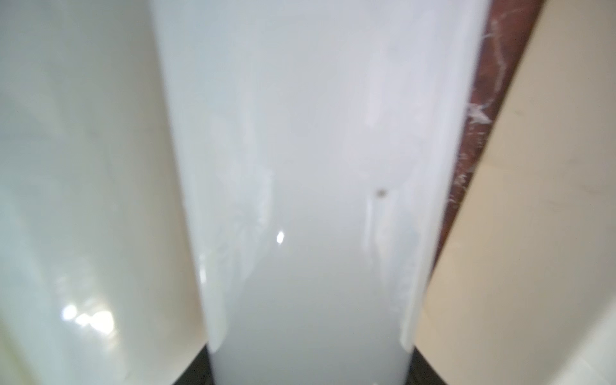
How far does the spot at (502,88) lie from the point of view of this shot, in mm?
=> 104 millimeters
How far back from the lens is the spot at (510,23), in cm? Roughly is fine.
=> 10 centimeters
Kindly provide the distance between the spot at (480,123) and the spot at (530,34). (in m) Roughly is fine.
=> 0.04 meters
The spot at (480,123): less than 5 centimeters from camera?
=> no
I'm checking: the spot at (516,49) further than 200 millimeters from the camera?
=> no
